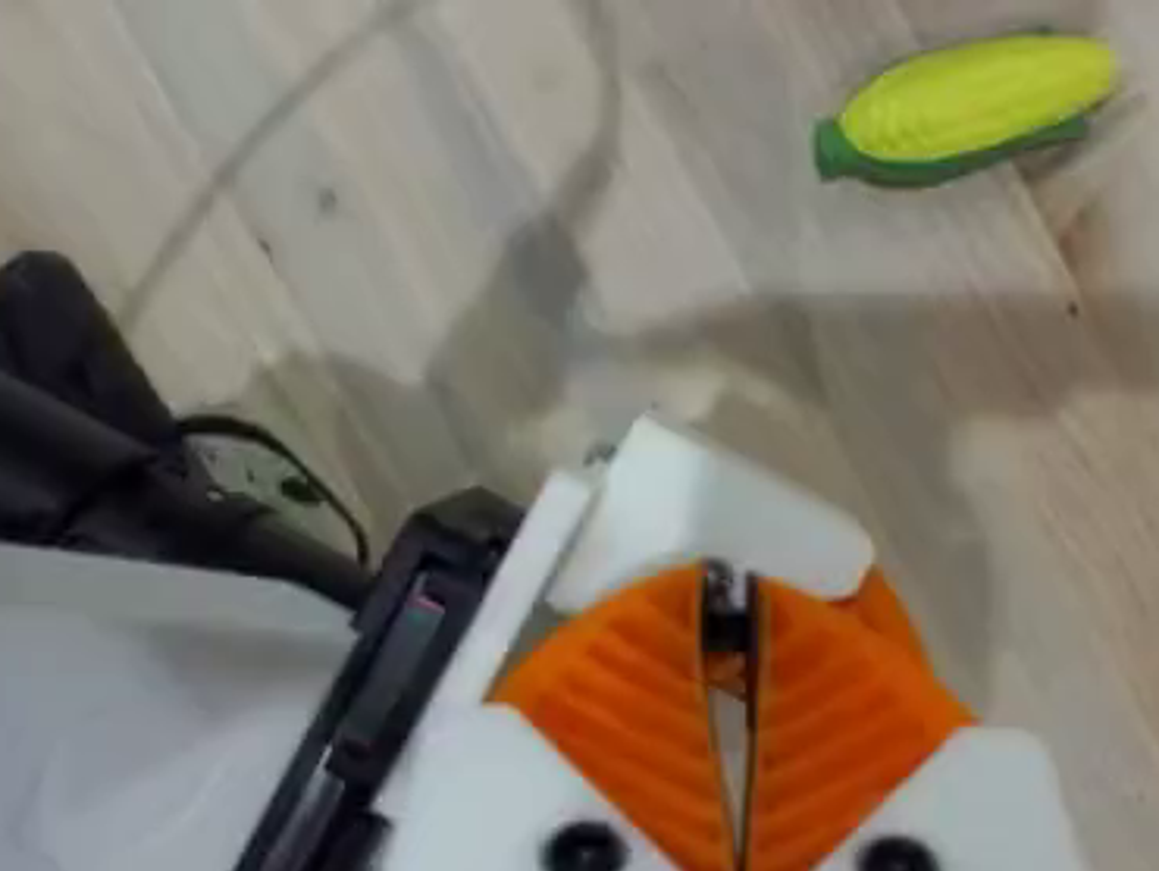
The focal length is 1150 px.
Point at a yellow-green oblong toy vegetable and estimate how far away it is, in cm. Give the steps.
Location: (966, 108)
Opposite edges: (815, 156), (1113, 59)
Apparent span = √((1113 - 815)² + (156 - 59)²) = 313 px
Physical span ≈ 9.4 cm
Distance from the camera = focal length · physical span / apparent span = 1150 · 9.4 / 313 = 34.5 cm
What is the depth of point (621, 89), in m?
0.376
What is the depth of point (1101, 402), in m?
0.382
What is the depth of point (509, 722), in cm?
15.0
